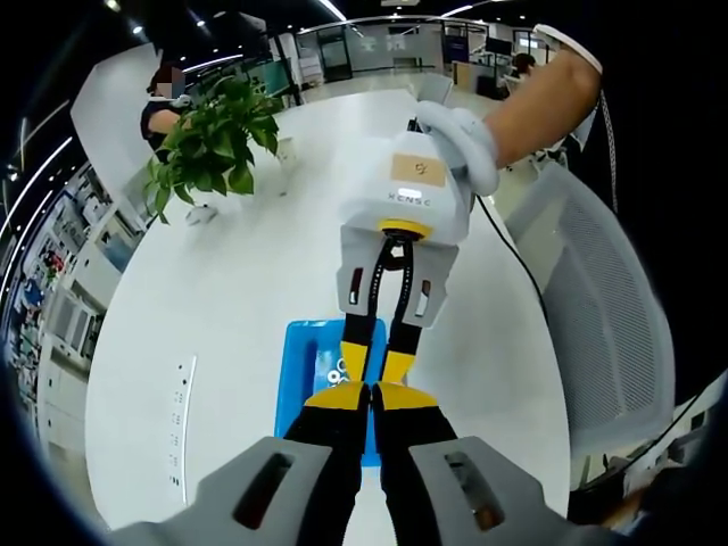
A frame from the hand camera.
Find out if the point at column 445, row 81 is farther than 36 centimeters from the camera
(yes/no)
yes
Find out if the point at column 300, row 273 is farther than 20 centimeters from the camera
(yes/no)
yes
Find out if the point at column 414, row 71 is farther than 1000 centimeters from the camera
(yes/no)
no
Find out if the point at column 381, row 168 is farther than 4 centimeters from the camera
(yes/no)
yes
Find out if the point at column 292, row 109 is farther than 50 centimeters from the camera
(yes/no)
yes
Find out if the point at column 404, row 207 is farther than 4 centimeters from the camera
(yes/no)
yes
